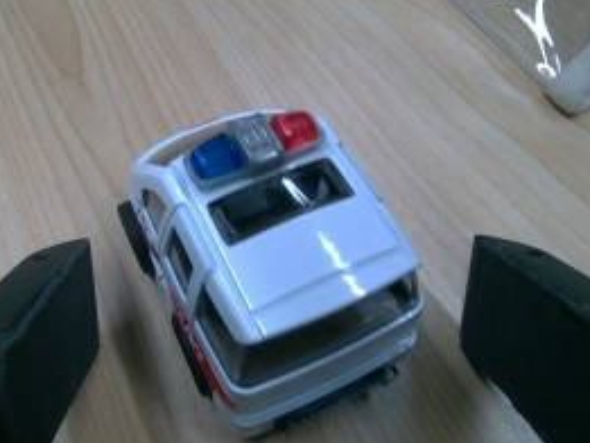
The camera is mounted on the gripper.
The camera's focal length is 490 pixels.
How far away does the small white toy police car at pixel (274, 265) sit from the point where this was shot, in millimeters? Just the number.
76
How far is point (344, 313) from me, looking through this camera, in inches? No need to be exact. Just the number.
3
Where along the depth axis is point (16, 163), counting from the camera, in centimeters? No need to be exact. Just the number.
12
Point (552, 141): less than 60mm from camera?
no
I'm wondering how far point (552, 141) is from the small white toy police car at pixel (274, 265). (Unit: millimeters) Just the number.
98
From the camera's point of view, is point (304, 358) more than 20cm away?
no
